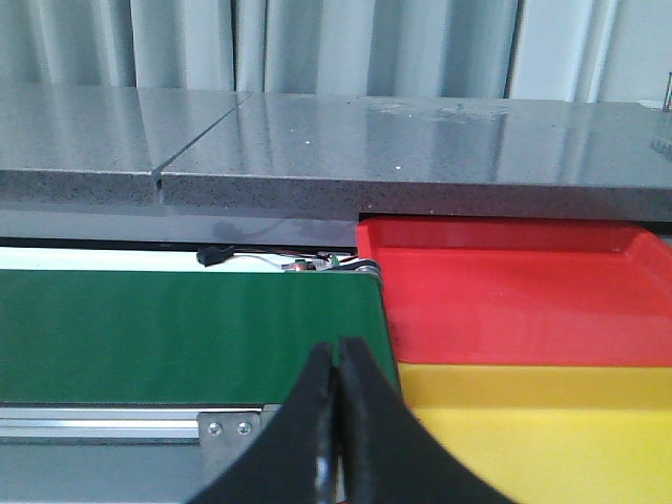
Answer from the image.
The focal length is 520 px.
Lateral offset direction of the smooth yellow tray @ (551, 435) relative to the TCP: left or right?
right

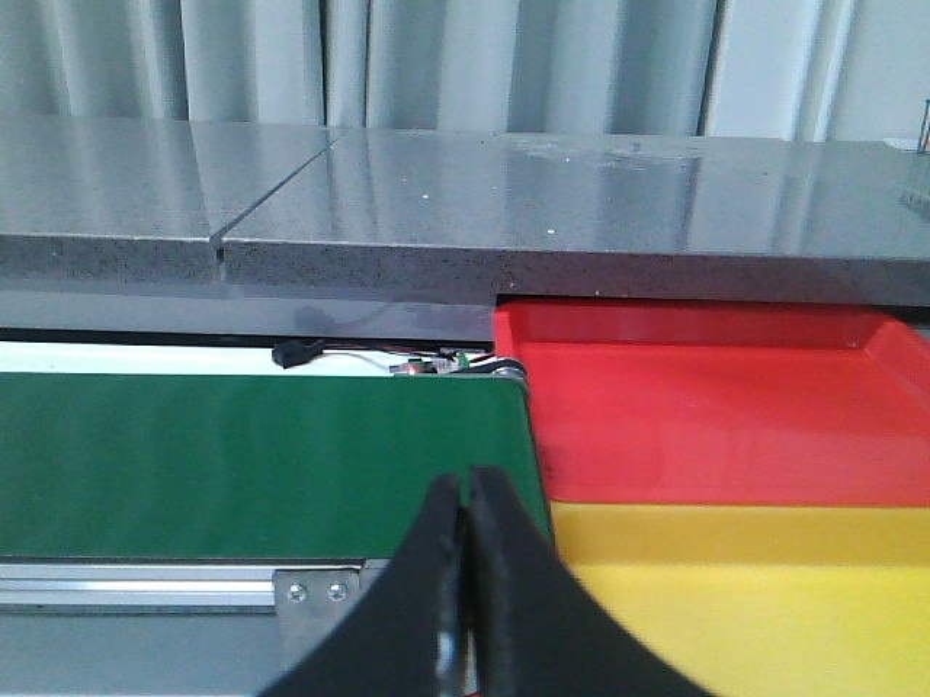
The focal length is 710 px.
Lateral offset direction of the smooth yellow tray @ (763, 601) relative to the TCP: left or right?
right

